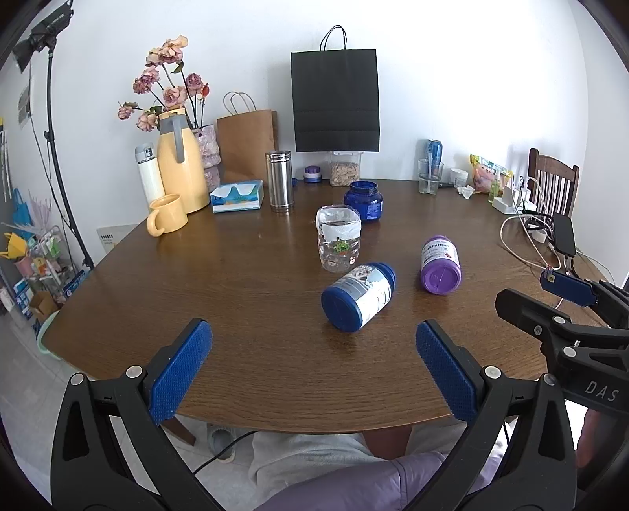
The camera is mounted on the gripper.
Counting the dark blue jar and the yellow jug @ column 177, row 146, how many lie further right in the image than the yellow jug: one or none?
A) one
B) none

A

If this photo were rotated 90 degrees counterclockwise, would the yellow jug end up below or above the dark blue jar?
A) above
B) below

B

